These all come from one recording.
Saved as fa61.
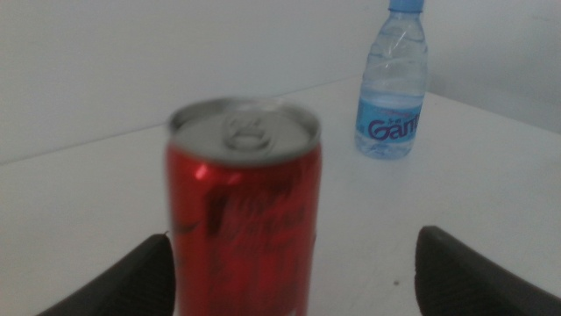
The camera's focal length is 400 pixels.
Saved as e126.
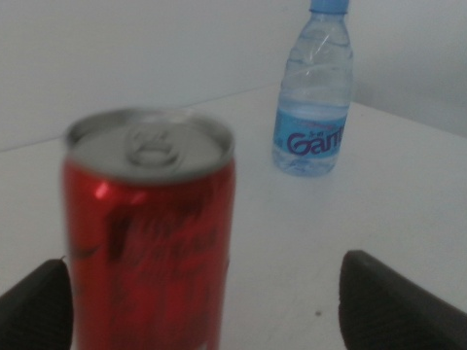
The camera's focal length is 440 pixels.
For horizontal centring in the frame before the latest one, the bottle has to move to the left.
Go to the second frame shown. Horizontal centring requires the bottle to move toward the left.
